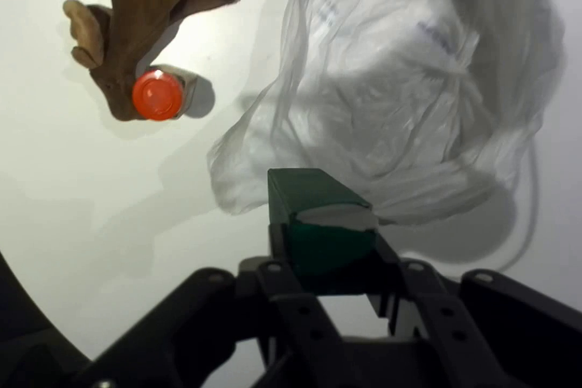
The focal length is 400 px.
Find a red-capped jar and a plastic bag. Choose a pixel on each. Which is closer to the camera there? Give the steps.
Red-capped jar: at (164, 87), depth ~ 34.6 cm
Plastic bag: at (401, 104), depth ~ 45.7 cm
Compare the depths: 34.6 < 45.7
Answer: red-capped jar
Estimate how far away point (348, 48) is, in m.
0.434
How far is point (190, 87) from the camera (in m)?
0.404
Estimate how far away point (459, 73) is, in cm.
43.5
